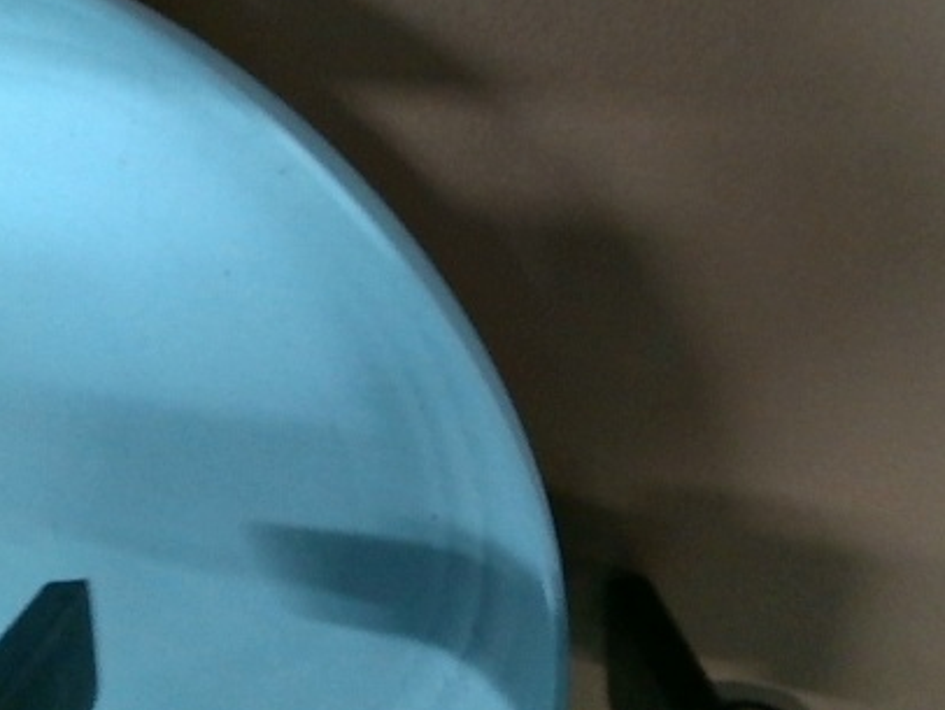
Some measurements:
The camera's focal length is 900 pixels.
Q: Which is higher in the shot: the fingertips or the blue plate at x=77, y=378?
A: the blue plate at x=77, y=378
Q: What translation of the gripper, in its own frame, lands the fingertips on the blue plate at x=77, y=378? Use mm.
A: left: 51 mm / up: 38 mm / forward: 8 mm
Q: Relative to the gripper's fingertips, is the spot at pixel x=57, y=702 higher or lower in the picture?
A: lower
